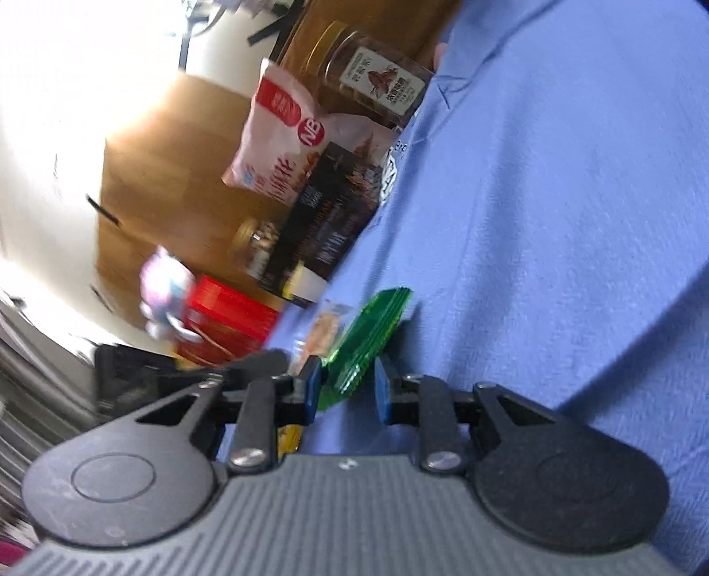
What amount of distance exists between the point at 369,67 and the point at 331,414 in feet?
1.285

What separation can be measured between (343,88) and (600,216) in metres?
0.394

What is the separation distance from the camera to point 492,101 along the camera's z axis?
0.587ft

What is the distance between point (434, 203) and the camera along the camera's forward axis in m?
0.208

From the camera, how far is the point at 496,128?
0.508ft

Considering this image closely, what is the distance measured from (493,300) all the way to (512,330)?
0.018 m

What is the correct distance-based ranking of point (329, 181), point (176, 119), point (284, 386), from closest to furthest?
point (284, 386) < point (329, 181) < point (176, 119)

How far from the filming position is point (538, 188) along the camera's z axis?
11.6cm

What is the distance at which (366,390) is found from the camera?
0.607 ft

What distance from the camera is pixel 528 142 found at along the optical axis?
0.129 meters

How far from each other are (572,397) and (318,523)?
0.072 meters

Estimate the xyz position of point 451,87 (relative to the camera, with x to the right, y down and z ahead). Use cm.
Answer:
(9.9, -18.4, 25.9)

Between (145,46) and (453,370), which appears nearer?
(453,370)

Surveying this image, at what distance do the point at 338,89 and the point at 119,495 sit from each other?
0.459 m

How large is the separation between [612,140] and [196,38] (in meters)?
0.617

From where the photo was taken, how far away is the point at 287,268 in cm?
42.9

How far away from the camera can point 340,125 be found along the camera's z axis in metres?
0.430

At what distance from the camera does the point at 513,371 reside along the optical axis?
9.5 centimetres

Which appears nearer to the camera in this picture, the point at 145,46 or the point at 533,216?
the point at 533,216

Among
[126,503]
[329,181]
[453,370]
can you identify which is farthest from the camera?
[329,181]

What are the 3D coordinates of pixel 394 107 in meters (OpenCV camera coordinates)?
(0.063, -0.232, 0.385)

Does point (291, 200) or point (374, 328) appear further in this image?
point (291, 200)

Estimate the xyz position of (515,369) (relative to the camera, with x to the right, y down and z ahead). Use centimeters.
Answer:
(5.5, 2.8, 9.5)
